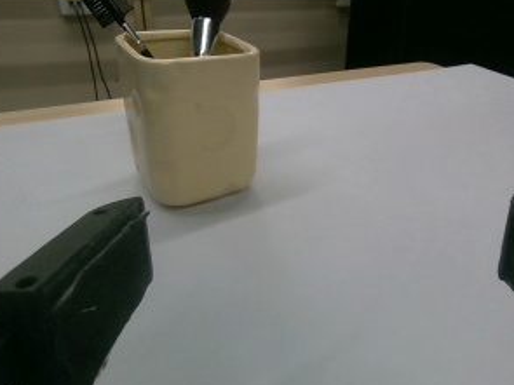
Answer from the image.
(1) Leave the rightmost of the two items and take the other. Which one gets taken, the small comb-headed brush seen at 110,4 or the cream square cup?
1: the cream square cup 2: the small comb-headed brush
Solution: 2
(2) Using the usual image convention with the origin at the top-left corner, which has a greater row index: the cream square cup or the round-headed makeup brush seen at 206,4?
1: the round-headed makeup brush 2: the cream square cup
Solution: 2
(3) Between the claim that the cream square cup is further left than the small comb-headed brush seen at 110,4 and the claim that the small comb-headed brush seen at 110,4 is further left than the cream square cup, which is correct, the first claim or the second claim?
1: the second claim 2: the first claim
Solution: 1
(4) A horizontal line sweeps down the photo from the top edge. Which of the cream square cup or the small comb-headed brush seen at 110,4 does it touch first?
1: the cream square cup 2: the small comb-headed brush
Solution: 2
